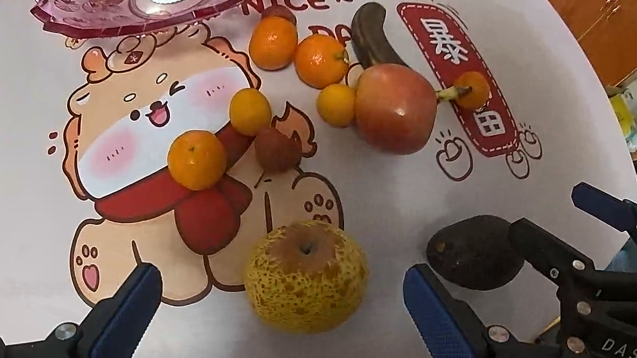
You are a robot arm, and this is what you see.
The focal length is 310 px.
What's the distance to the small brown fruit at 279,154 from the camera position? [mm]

Depth: 208 millimeters.

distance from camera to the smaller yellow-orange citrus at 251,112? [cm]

Estimated at 21.4 centimeters.

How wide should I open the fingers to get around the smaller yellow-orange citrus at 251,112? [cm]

Something like 3.1 centimeters.

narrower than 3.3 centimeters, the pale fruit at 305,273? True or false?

False.

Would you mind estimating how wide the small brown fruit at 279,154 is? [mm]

Best guess: 31 millimeters.

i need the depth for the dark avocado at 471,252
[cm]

Around 18.0 centimeters.

